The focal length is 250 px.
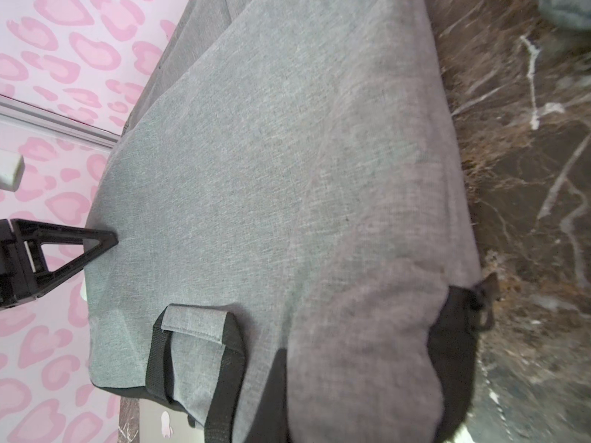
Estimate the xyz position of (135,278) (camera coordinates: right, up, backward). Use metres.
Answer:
(-0.164, -0.054, -0.253)

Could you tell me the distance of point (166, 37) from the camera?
0.43 metres

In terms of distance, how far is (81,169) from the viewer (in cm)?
61.0

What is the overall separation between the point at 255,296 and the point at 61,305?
0.63m

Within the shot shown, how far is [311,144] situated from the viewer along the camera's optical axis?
0.455 ft

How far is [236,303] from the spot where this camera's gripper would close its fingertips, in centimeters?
7.7

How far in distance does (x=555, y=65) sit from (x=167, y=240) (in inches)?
11.47

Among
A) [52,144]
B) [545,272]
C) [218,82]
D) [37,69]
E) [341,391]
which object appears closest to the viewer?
[341,391]

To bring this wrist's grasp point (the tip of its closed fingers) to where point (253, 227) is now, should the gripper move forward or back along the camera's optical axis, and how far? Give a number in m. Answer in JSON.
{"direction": "forward", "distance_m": 0.060}

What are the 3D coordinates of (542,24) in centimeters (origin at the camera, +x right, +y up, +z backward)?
(14.3, 10.7, -14.4)

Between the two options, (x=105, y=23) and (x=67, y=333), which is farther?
(x=67, y=333)

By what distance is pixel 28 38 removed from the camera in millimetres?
414

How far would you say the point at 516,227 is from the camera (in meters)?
0.14

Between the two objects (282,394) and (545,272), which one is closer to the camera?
(282,394)

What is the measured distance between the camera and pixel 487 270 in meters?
0.15

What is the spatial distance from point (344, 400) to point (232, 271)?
117mm

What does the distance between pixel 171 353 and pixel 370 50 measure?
0.807ft

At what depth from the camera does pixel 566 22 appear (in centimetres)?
11.4

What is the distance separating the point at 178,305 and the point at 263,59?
0.19 meters

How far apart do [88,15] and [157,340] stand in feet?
1.57

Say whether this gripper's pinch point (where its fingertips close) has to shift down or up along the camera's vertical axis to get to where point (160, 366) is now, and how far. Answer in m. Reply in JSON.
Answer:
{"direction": "down", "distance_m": 0.061}

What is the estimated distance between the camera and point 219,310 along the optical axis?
0.17 m

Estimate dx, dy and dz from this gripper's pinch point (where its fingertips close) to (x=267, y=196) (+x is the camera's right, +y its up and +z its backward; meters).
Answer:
(-0.018, 0.065, -0.056)

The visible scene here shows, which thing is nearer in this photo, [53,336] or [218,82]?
[218,82]

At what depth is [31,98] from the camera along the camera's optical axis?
1.714ft

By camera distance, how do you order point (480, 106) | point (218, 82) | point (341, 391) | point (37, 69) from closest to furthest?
point (341, 391)
point (480, 106)
point (218, 82)
point (37, 69)

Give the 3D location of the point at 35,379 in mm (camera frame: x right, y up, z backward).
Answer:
(-512, -291, -487)
